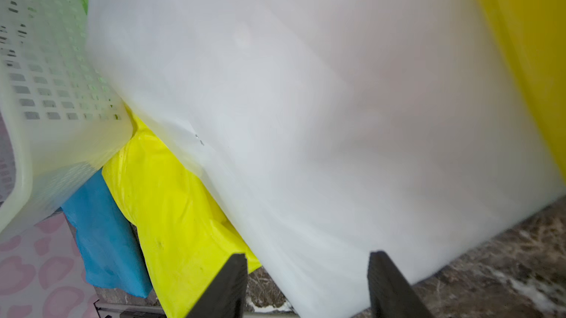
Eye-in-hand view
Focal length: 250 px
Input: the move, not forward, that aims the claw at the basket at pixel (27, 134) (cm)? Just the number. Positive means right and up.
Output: (-19, +1)
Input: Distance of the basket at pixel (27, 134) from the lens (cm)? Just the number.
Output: 17
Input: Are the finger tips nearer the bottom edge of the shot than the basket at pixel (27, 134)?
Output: yes
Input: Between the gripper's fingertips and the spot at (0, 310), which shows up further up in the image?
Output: the gripper's fingertips
